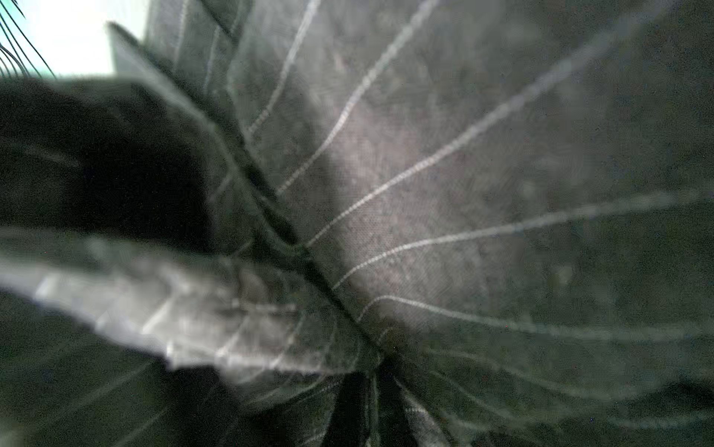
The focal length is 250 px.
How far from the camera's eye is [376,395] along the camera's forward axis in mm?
74

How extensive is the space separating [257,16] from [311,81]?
0.018m

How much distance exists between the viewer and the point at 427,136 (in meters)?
0.045

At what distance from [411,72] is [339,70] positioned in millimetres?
13

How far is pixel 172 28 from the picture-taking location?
6.5 centimetres

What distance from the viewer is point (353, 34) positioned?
4.4 cm

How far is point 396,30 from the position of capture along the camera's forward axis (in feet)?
0.138

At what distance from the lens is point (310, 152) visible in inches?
2.22

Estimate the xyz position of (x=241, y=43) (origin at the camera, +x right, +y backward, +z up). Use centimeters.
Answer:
(-2.8, -5.6, 3.7)

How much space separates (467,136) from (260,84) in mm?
45

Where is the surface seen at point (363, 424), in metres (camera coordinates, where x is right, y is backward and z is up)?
(-0.001, -0.061, -0.047)

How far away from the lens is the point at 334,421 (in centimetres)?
6.3

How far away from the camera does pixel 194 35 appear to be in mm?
62

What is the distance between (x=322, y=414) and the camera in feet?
0.207

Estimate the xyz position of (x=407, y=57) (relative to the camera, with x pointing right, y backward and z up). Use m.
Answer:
(0.007, -0.043, 0.026)
